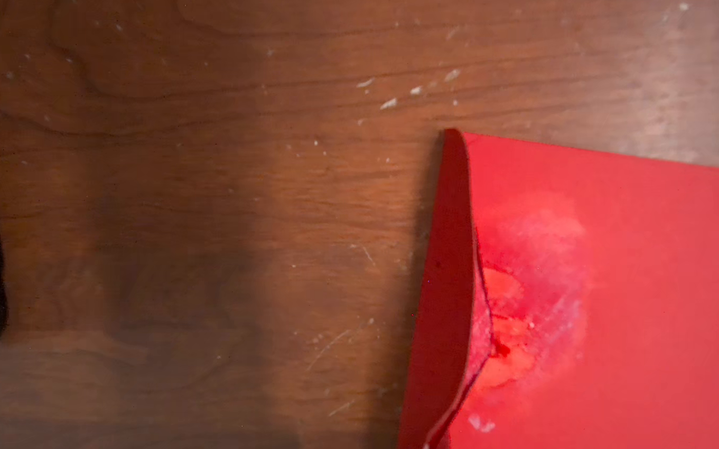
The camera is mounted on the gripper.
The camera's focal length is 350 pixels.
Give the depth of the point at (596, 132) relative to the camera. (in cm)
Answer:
The depth is 13.8 cm.
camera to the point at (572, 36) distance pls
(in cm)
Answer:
14.7 cm from the camera.
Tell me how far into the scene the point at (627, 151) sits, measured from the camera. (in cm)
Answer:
It's 13.4 cm away.
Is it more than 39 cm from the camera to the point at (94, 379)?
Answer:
No.
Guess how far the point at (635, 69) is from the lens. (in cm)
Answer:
The point at (635, 69) sits about 13.9 cm away.
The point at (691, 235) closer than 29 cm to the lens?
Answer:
Yes.
